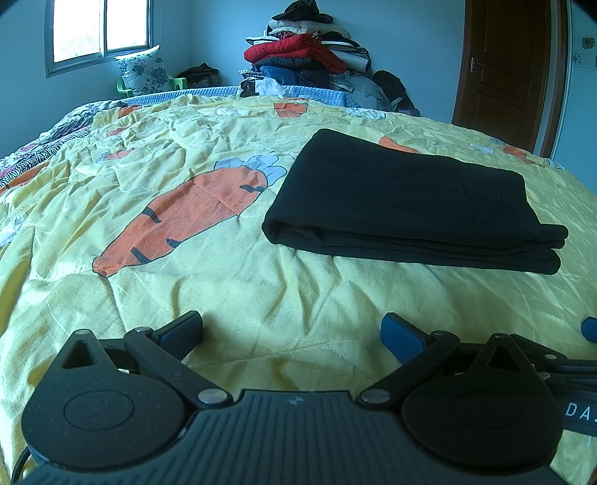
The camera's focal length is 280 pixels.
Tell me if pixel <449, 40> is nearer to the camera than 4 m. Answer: Yes.
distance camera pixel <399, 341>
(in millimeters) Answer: Roughly 116 mm.
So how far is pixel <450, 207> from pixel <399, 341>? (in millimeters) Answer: Roughly 137 mm.
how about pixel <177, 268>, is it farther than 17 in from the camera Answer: No.
